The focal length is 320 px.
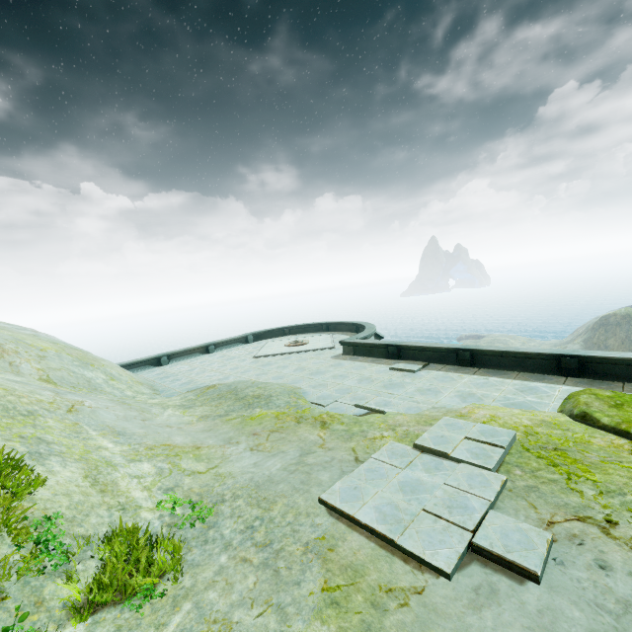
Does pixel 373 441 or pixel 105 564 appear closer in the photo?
pixel 105 564

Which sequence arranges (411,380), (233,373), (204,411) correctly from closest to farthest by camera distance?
1. (204,411)
2. (411,380)
3. (233,373)

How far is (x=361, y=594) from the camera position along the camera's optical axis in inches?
157

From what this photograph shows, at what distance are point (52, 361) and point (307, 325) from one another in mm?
19467

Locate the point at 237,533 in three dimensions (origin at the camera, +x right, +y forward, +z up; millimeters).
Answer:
(-1289, 5188, -3575)

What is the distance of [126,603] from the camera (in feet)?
13.2

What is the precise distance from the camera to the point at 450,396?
11180 mm

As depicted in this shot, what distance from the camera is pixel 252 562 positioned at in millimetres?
4617

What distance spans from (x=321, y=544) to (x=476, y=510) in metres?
2.47

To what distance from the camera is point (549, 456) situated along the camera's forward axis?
6.21 m

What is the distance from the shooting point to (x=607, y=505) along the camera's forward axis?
488cm

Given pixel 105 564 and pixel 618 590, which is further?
pixel 105 564

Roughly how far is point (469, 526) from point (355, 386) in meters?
8.84

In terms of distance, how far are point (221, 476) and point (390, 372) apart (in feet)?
31.5

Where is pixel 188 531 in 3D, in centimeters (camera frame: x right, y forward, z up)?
(-215, 531, -362)

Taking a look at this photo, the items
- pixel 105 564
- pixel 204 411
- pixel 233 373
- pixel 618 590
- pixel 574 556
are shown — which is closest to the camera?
pixel 618 590

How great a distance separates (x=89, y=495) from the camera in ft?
18.2

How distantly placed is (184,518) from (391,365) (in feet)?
39.3

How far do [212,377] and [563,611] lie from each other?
1685cm

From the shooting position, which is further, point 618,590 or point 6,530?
point 6,530

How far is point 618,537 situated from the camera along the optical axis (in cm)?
433

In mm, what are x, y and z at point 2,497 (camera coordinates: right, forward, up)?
(-4422, 4457, -2556)

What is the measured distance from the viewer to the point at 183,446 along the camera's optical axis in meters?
8.02
